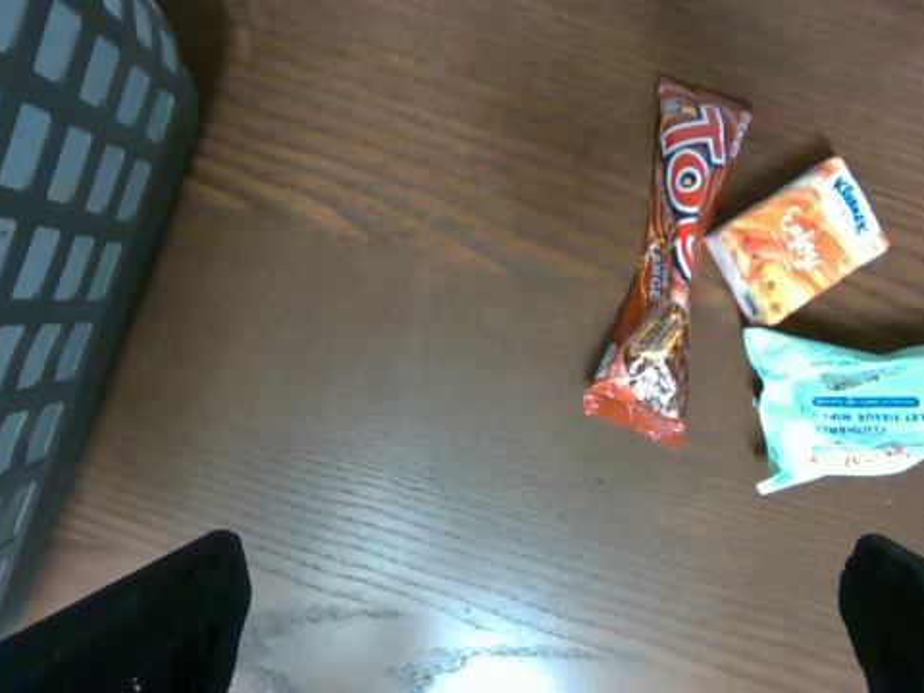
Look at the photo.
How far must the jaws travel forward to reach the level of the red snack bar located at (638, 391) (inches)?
7.5 in forward.

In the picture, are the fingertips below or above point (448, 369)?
In the picture, the fingertips are below point (448, 369).

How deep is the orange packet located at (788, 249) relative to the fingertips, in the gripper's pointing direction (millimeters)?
217 mm.

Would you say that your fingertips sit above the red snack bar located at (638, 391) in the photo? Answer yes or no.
No.

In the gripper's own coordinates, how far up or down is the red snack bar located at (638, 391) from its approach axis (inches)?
Move 3.1 in down.

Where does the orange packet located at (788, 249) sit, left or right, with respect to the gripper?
The orange packet located at (788, 249)? right.

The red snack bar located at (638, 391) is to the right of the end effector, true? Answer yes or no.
Yes

